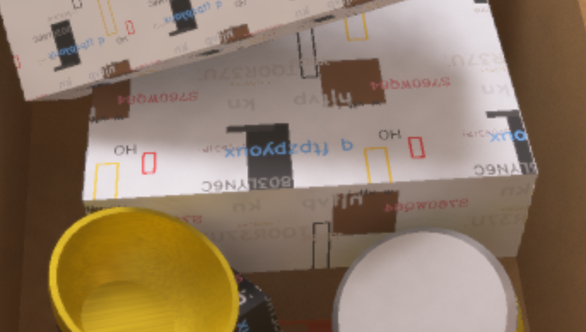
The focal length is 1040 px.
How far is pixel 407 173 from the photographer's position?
481 millimetres

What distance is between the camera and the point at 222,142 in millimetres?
495

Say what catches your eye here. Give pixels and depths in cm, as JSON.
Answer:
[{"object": "box", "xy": [327, 137], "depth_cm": 49.6}, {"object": "can", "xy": [427, 324], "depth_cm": 46.9}]

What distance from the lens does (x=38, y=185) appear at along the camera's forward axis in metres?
0.630

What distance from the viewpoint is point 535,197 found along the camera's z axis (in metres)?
0.587

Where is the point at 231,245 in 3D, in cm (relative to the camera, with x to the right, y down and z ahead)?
(-3.0, 3.9, 50.7)

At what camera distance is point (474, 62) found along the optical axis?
529mm

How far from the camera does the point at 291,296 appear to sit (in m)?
0.606

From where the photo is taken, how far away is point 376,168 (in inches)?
19.03

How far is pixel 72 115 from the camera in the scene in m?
0.654
